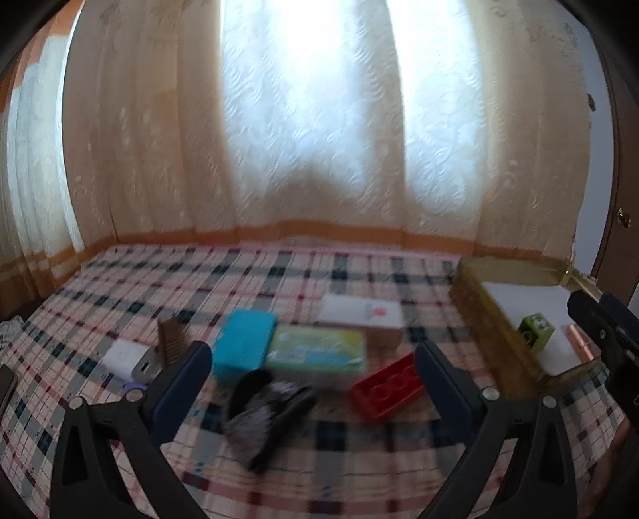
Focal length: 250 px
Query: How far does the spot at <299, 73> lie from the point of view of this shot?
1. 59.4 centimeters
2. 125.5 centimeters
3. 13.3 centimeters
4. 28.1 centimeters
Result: 4.
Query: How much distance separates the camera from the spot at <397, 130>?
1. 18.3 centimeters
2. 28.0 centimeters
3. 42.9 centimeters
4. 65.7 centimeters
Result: 2.
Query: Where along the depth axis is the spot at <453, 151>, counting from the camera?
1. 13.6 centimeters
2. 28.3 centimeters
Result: 2.
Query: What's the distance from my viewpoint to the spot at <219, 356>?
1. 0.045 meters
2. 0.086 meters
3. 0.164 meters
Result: 3.
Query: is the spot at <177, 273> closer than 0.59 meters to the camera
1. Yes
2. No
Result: 1.
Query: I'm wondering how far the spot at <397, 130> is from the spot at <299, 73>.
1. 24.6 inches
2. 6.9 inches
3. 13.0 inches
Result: 2.
